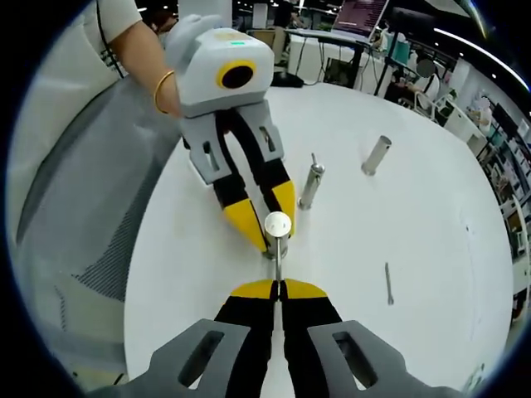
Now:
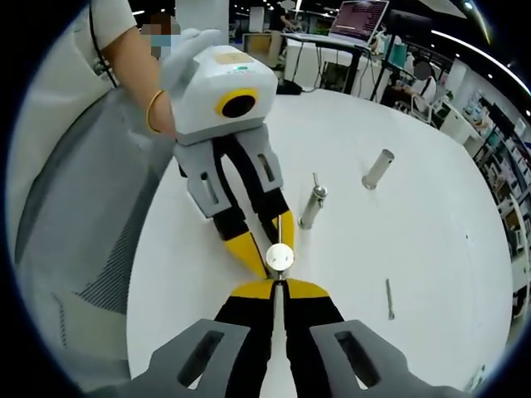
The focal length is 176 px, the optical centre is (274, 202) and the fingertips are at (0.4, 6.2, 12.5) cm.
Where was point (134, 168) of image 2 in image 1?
[139, 155]
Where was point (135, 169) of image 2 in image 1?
[140, 155]
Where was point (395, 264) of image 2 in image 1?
[394, 249]
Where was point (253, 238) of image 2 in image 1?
[253, 207]
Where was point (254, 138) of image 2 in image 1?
[255, 112]
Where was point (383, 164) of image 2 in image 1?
[381, 150]
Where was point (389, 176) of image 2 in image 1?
[388, 163]
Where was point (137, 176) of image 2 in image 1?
[141, 163]
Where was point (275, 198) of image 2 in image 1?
[276, 168]
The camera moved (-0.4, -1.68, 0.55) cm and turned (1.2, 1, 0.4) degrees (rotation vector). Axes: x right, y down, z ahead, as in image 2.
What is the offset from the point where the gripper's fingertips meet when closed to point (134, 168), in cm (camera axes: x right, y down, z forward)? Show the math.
Match in image 1: (139, 155)
Lens distortion: too large to triangulate
Depth by eye ≈ 20.5 cm
Right of the camera ≈ -21.5 cm
Down from the camera ≈ -5.2 cm
Offset = (right, down, depth) - fingertips = (-21.5, -5.2, 20.5) - (0.4, 6.2, 12.5) = (-21.9, -11.4, 8.0) cm
Between the fingers? no
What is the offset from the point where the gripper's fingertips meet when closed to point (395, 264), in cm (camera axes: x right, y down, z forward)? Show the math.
Match in image 1: (394, 249)
Lens distortion: too large to triangulate
Depth by eye ≈ 17.4 cm
Right of the camera ≈ 15.3 cm
Down from the camera ≈ 7.9 cm
Offset = (right, down, depth) - fingertips = (15.3, 7.9, 17.4) - (0.4, 6.2, 12.5) = (14.9, 1.7, 4.9) cm
Between the fingers? no
